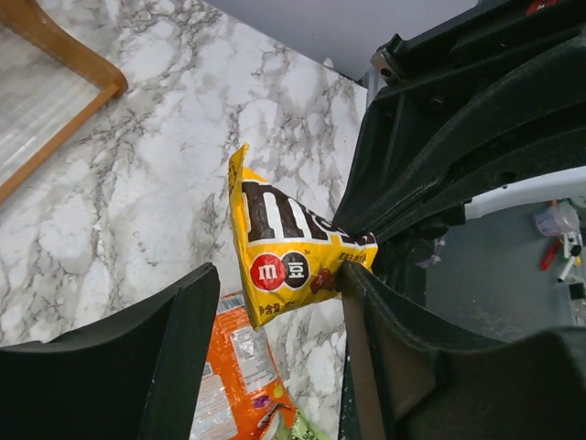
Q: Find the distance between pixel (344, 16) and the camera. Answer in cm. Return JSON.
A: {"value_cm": 56}
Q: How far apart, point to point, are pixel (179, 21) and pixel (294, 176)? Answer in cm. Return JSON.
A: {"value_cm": 27}
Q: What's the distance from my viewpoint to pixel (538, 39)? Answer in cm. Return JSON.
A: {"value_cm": 12}
